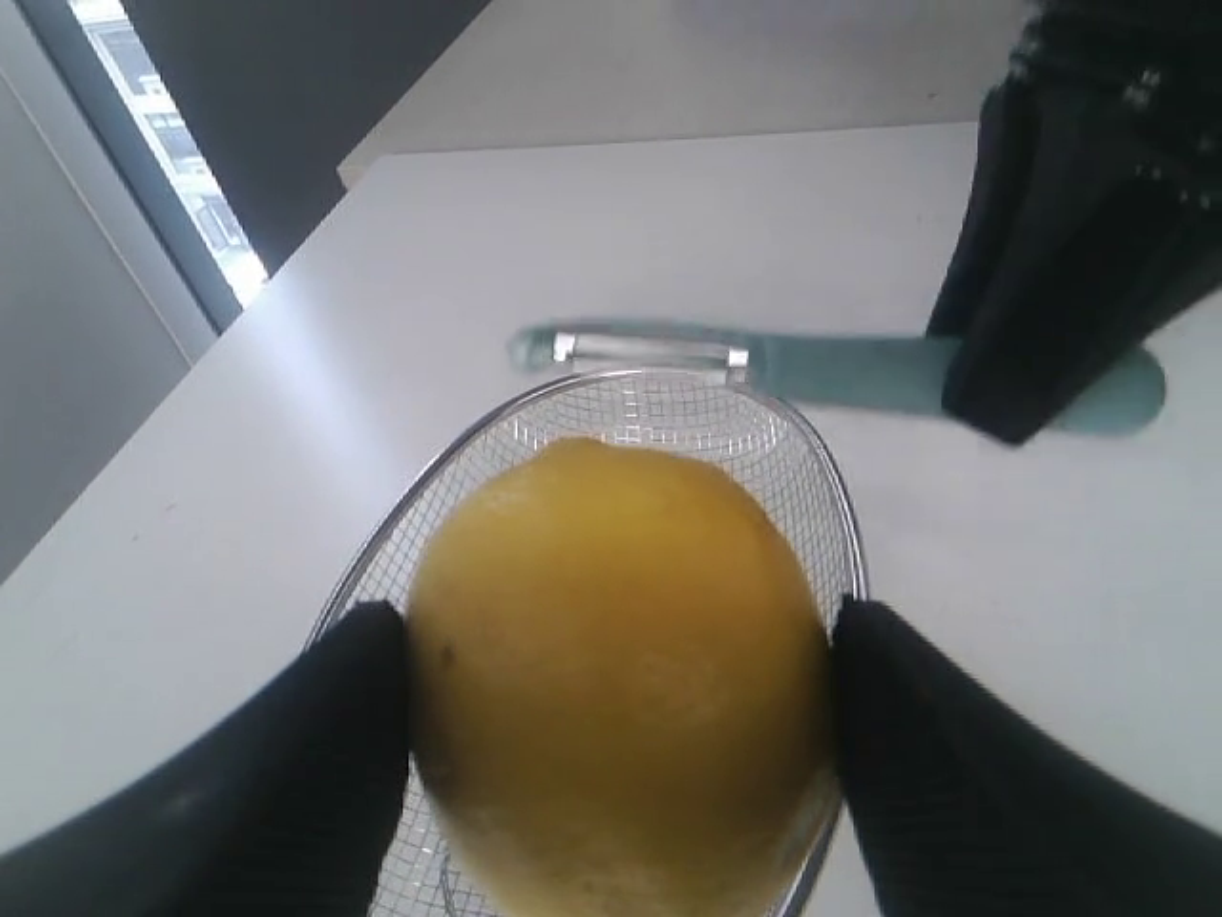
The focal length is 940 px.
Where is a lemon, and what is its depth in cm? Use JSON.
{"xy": [621, 721], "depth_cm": 9.7}
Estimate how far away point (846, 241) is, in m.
0.618
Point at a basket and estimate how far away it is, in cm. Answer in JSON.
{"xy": [684, 411], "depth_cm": 46.3}
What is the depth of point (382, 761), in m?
0.106
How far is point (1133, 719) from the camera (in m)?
0.344
